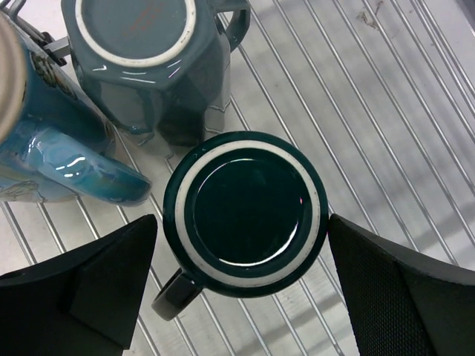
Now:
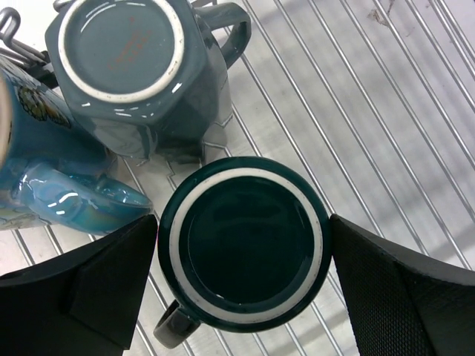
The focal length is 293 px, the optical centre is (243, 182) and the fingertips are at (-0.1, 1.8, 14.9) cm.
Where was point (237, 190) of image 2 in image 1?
[239, 161]
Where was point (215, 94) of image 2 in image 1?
[221, 70]
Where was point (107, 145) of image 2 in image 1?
[113, 114]
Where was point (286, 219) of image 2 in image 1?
[285, 190]
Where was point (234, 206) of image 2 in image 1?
[237, 176]
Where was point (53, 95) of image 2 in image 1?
[59, 68]
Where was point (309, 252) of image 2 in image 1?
[307, 221]
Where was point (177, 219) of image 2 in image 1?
[183, 185]
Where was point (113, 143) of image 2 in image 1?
[120, 111]
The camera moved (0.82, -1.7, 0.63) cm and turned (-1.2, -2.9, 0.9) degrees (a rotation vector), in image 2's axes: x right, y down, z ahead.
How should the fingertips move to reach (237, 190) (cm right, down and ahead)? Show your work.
Match in image 1: (239, 161)
Lens distortion: small
Corrected for the turn = (239, 161) rotated by (1.2, 2.9, -0.9) degrees = (253, 155)
Disparity in y = 155 - 190 = -35 px
Pixels from centre = 155 - 182 = -27 px
Depth = (focal length * move down - pixels from centre * move ahead) / disparity = (293 * (-1.7) - (-27) * 0.63) / (-35) = (-498.1 - (-17.01)) / (-35) = -481.09 / (-35) = 13.7 cm
Right of the camera = (x - centre x) * depth / focal length = (237 - 243) * 13.7 / 293 = -0.3 cm
Down from the camera = (y - centre y) * depth / focal length = (190 - 182) * 13.7 / 293 = 0.4 cm
From the fingertips = (right, down, depth) - fingertips = (-0.3, 0.4, 13.7) - (-0.1, 1.8, 14.9) = (-0.2, -1.4, -1.2) cm
Would closing now pinch that exact spot? no
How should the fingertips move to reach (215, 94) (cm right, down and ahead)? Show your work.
Match in image 1: (221, 70)
Lens distortion: small
Corrected for the turn = (221, 70) rotated by (1.2, 2.9, -0.9) degrees = (234, 63)
Disparity in y = 63 - 94 = -31 px
Pixels from centre = 63 - 182 = -119 px
Depth = (focal length * move down - pixels from centre * move ahead) / disparity = (293 * (-1.7) - (-119) * 0.63) / (-31) = (-498.1 - (-74.97)) / (-31) = -423.13 / (-31) = 13.6 cm
Right of the camera = (x - centre x) * depth / focal length = (215 - 243) * 13.6 / 293 = -1.3 cm
Down from the camera = (y - centre y) * depth / focal length = (94 - 182) * 13.6 / 293 = -4.1 cm
From the fingertips = (right, down, depth) - fingertips = (-1.3, -4.1, 13.6) - (-0.1, 1.8, 14.9) = (-1.2, -5.9, -1.3) cm
Would closing now pinch that exact spot? no
